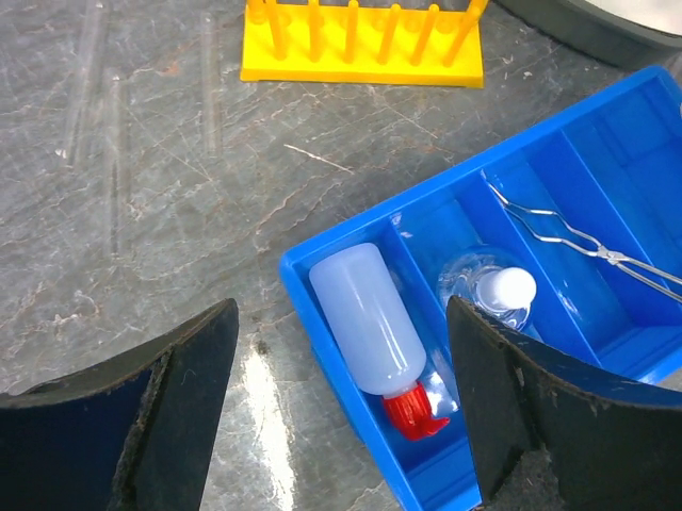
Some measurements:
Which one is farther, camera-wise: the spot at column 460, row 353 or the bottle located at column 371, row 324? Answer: bottle located at column 371, row 324
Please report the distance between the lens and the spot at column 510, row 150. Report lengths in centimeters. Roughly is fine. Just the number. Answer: 31
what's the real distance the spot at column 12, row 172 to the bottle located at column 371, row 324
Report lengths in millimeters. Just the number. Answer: 343
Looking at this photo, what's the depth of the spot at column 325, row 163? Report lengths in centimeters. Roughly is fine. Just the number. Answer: 39
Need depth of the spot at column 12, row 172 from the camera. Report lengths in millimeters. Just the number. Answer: 365
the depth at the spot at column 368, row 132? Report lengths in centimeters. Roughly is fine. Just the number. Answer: 40
